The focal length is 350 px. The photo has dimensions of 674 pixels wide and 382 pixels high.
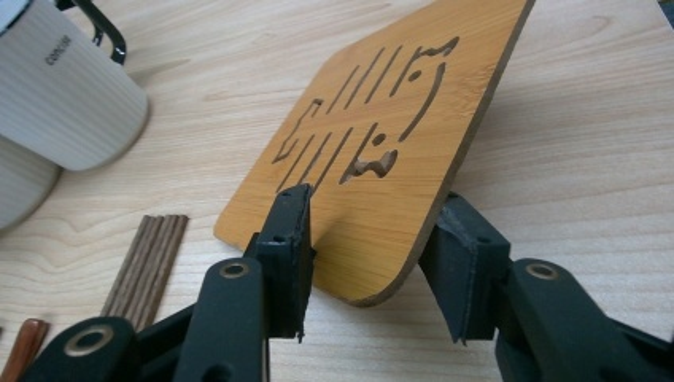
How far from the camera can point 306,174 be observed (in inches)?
6.07

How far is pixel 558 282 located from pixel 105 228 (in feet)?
0.830

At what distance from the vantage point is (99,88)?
0.763 feet

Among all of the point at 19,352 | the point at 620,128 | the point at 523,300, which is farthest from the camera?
the point at 19,352

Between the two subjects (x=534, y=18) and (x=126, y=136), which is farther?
(x=126, y=136)

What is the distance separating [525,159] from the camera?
6.09 inches

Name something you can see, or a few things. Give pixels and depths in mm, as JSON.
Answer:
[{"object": "mug", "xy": [62, 96], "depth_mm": 216}]

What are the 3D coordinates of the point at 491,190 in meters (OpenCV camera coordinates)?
(0.069, 0.000, 0.153)

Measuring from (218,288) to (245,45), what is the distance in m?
0.261

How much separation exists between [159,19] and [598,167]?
0.406 metres

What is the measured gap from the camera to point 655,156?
13.8 centimetres

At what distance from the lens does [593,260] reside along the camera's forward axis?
0.127 metres

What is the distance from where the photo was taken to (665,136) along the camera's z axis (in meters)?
0.140

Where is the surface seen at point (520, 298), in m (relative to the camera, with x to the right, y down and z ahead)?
(0.034, 0.020, 0.063)

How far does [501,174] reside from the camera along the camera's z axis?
0.155 m

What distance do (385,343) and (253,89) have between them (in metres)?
0.190

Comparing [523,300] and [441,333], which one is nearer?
[523,300]

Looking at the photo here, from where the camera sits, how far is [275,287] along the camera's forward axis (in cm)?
7.5
